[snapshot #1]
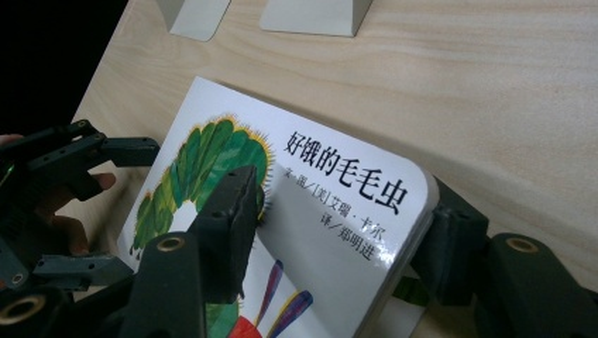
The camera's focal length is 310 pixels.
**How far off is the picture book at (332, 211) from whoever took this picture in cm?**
8.6 cm

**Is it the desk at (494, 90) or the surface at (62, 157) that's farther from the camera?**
The surface at (62, 157)

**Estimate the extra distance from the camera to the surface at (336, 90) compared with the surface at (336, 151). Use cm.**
5.7 cm

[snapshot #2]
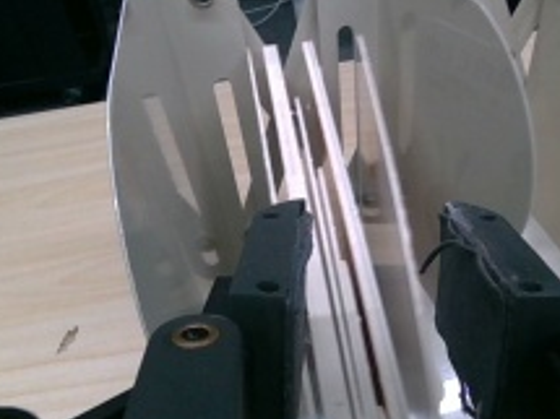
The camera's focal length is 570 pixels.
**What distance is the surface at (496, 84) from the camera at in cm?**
14.1 cm

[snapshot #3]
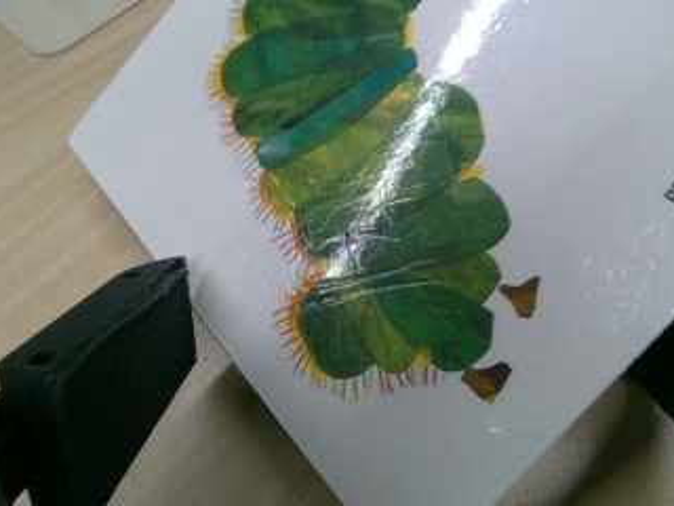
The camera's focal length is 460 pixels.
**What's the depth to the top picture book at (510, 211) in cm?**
7.0 cm

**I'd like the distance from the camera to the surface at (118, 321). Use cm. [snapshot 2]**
28.1 cm

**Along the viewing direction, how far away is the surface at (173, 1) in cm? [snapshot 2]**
18.4 cm

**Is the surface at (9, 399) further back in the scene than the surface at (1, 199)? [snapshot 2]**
No

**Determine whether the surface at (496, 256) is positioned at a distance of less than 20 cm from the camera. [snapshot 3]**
Yes

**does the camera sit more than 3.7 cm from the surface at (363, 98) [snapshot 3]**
Yes

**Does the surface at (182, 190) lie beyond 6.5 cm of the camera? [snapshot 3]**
Yes

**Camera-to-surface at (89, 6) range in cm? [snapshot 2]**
133.0 cm

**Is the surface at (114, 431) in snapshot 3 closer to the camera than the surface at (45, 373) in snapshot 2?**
Yes

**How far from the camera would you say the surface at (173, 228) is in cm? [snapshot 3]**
9.7 cm

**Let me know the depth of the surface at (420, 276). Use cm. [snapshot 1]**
8.0 cm

